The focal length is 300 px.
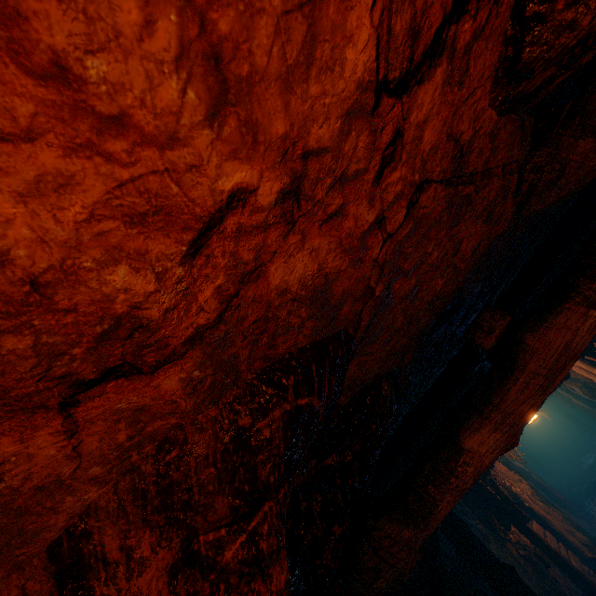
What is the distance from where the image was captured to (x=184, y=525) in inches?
54.2

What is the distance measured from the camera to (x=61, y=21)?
0.50 metres

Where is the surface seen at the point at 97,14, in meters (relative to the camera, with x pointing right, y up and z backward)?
(-0.35, 0.49, -0.52)

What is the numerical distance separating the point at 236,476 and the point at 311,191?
136 cm

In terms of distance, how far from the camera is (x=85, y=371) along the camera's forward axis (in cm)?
90

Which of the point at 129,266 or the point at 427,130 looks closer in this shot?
the point at 129,266

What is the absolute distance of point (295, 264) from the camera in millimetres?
1349

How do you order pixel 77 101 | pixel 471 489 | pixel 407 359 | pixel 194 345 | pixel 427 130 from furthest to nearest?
pixel 471 489, pixel 407 359, pixel 427 130, pixel 194 345, pixel 77 101

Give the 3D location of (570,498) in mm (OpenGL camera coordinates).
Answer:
(15125, -11143, -16547)

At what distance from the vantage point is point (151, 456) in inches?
51.6

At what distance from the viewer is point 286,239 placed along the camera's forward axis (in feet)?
3.92

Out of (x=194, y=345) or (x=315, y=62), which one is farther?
(x=194, y=345)

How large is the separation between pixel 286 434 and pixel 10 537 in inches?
43.2

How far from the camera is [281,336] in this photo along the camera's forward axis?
1506 mm

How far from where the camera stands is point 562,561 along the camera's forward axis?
226 inches

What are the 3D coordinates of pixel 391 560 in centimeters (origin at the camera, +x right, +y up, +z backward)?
(59, -165, -188)

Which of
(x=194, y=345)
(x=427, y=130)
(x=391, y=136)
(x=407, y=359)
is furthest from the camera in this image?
(x=407, y=359)

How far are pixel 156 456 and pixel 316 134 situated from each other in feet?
4.77

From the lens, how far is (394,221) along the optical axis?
1.58 metres

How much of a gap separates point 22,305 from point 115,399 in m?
0.47

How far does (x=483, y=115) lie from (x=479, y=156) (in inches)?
8.5

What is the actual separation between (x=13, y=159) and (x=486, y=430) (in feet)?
7.85

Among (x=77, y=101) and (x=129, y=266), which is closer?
(x=77, y=101)
